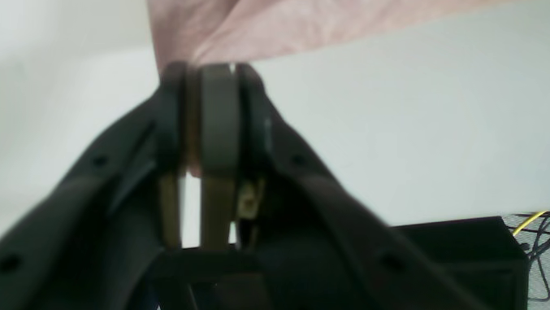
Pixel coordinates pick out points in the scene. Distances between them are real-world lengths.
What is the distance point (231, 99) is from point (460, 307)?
0.188 ft

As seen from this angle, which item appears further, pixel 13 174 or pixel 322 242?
pixel 13 174

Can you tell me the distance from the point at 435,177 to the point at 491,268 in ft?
1.390

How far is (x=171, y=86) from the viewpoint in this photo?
3.86 inches

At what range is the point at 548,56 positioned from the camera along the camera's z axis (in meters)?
0.168

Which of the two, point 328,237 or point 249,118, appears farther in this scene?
point 249,118

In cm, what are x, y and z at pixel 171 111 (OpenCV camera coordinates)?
(-2.2, -0.9, 9.3)

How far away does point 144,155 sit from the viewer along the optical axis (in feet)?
0.285

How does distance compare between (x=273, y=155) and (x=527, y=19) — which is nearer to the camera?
(x=273, y=155)

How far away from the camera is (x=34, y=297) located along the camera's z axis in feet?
0.179

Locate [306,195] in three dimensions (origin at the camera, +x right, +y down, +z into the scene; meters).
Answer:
(0.005, 0.007, 0.079)

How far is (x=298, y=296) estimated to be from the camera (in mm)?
83

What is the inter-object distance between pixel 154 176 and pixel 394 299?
0.049 m

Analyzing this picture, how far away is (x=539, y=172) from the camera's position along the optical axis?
0.622ft

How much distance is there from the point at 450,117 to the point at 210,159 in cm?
12.1

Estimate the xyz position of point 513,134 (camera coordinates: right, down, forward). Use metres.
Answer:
(0.089, -0.008, 0.182)

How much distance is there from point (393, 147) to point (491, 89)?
0.040 m

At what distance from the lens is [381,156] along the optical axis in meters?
0.190

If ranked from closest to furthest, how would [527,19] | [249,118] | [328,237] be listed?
[328,237], [249,118], [527,19]

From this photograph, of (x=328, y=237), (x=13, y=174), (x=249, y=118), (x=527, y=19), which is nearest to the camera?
(x=328, y=237)

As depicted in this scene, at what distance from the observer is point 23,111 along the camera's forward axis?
19.1 centimetres

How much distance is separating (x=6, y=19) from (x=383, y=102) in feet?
0.528

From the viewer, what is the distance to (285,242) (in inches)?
3.44
